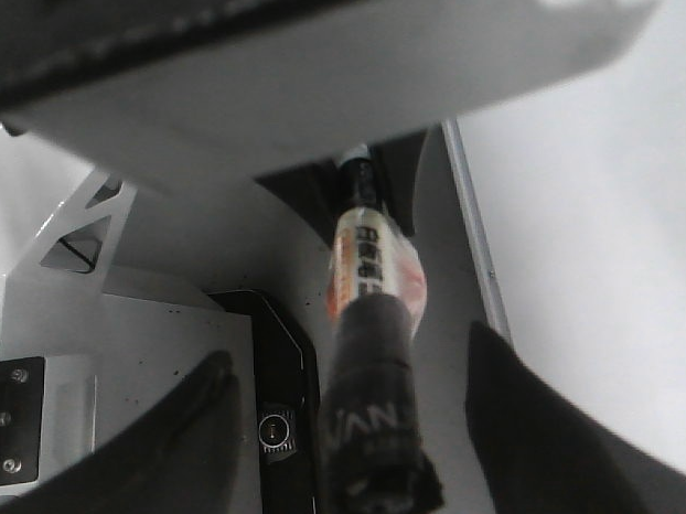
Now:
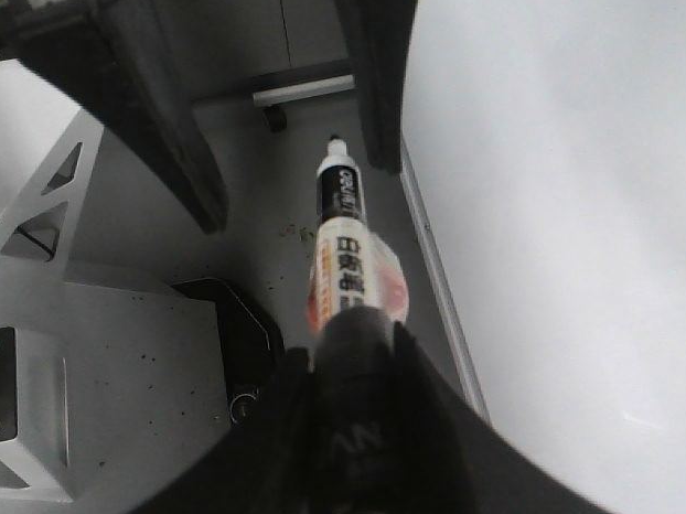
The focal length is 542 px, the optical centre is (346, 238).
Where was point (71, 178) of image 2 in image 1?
[117, 191]
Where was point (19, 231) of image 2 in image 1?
[61, 242]
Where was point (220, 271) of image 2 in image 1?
[257, 283]
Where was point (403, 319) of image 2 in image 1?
moved
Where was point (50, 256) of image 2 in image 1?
[90, 268]
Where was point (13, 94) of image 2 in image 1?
hidden
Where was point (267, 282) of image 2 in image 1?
[304, 298]
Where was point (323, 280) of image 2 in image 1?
moved
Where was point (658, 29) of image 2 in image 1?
out of view
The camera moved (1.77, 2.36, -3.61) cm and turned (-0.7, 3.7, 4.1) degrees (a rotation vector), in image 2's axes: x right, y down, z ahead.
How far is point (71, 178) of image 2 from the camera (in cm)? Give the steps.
In image 1: (117, 191)
Lens distortion: small
Without the rotation = (117, 191) rotated by (0.7, -3.7, -4.1) degrees = (71, 201)
Parallax in y = 201 − 178 = 23 px
Pixels from centre = 201 − 238 = -37 px
Depth = (focal length × move down − pixels from centre × move ahead) / parallax = (542 × 2.36 − (-37) × (-3.61)) / 23 = (1279.12 − 133.57) / 23 = 1145.55 / 23 = 49.8 cm
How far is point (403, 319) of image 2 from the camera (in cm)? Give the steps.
In image 1: it moved, so can't triangulate
Depth ≈ 15.1 cm
